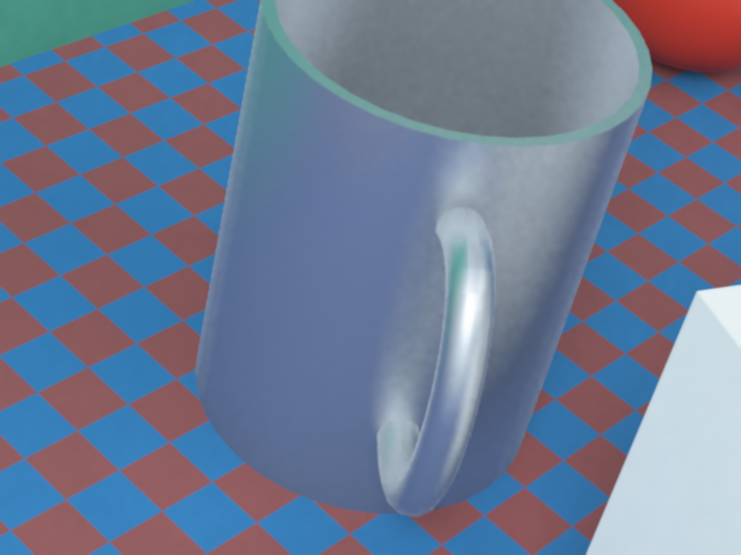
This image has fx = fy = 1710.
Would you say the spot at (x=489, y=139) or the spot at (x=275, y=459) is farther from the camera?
spot at (x=275, y=459)
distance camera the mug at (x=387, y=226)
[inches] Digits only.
14.1
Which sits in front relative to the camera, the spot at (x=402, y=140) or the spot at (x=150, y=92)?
spot at (x=402, y=140)
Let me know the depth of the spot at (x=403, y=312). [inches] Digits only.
14.7
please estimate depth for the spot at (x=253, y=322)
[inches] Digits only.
15.6
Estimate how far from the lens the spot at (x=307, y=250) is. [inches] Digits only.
14.7
